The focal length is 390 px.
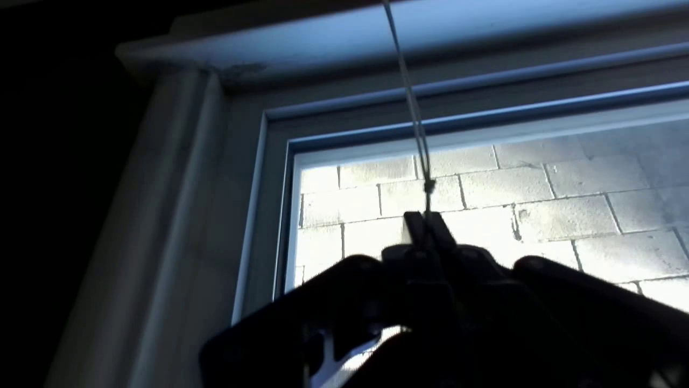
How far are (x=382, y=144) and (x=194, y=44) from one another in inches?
7.31

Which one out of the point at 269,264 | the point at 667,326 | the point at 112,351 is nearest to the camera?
the point at 667,326

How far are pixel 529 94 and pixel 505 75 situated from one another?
2.7 centimetres

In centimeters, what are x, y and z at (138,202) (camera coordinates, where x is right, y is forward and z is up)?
(-14.7, 27.8, -0.5)

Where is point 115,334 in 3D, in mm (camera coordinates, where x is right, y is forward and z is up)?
(-134, 229, -81)

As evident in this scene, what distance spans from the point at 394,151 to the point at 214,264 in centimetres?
18.1

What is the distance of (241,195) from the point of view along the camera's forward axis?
12.23 inches

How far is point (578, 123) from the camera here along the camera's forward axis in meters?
0.34

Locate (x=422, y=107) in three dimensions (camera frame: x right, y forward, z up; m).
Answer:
(0.068, 0.355, 0.079)

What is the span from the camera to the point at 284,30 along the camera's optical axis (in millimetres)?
334

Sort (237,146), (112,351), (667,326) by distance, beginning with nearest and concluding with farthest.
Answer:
(667,326)
(112,351)
(237,146)

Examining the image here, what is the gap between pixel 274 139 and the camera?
1.183ft

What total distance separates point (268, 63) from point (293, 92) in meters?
0.03

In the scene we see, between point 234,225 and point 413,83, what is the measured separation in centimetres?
19.7

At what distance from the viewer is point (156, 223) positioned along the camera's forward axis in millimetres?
274

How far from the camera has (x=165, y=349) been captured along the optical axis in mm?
242

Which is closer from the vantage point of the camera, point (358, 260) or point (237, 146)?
point (358, 260)

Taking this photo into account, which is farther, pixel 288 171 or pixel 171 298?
pixel 288 171

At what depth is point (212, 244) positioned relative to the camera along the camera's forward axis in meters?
0.29

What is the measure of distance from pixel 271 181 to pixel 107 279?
5.43 inches

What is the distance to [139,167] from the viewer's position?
0.977 ft

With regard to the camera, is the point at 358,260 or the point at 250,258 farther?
the point at 250,258

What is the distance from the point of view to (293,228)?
1.065ft
